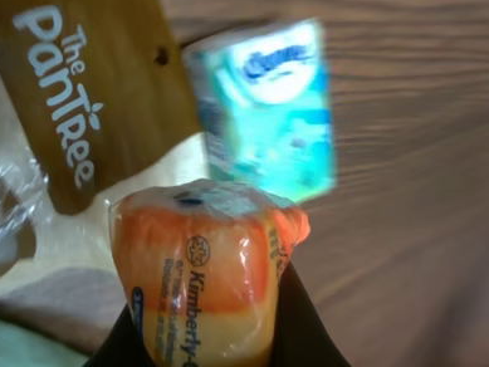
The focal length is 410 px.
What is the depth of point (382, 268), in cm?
26.7
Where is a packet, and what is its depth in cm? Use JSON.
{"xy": [209, 234], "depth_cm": 6.4}
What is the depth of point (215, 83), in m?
0.139
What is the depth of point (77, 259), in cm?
16.0
